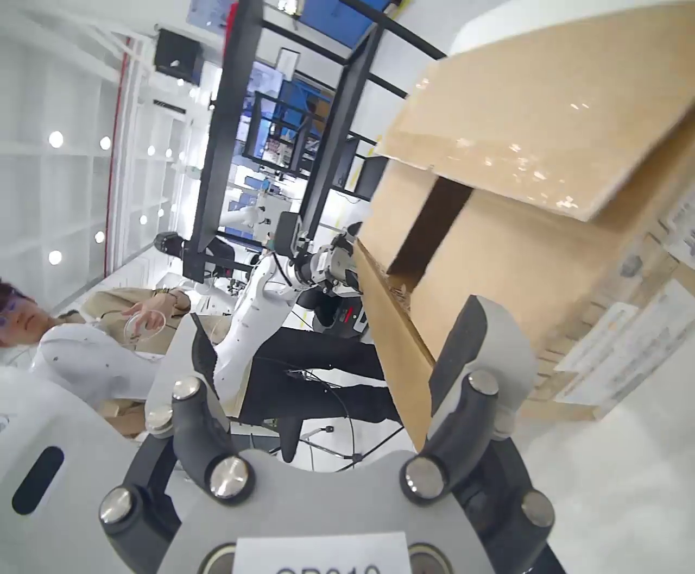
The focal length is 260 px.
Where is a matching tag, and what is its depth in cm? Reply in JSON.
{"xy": [320, 552], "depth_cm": 4.6}
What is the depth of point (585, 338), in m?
0.15
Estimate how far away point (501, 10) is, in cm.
41.9
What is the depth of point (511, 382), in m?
0.08
